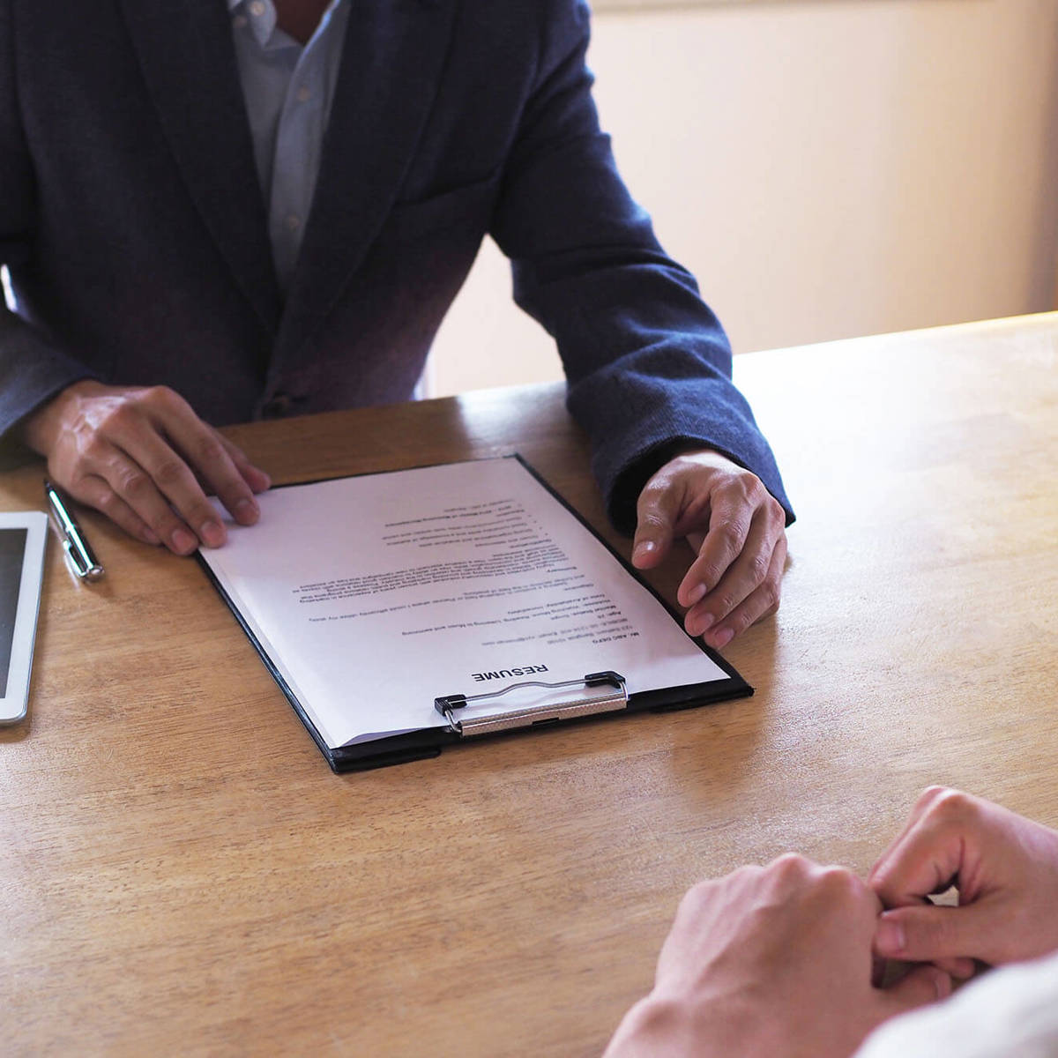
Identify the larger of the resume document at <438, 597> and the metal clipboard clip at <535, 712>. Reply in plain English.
That would be the resume document.

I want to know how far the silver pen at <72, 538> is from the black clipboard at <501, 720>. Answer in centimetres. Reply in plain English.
It comes to 33.1 centimeters.

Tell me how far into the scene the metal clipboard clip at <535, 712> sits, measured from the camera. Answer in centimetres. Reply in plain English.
96.4 centimeters.

